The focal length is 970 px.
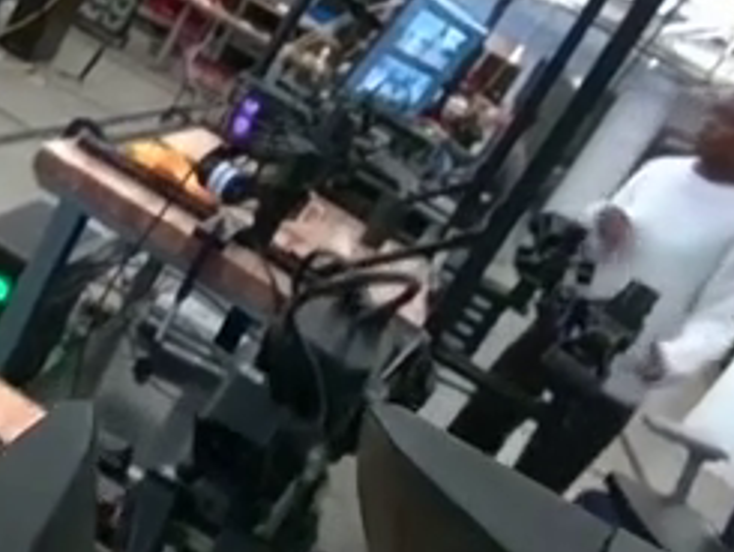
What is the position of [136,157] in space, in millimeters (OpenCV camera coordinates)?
(-463, -238, 1899)

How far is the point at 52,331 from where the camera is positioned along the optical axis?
2.24m

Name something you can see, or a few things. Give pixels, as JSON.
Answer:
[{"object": "person", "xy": [678, 262]}]

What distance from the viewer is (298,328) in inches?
22.39

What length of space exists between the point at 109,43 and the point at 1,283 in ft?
11.15

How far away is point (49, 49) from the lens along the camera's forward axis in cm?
521.3

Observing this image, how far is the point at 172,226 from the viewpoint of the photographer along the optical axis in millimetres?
1692

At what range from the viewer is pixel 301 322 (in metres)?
0.58

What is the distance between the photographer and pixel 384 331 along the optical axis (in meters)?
0.63

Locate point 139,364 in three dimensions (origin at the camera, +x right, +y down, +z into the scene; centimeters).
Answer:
(-66.7, 25.8, 277.0)

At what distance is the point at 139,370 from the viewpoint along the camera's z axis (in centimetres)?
277.7

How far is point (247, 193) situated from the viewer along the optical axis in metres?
1.92

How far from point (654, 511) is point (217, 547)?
2.42m
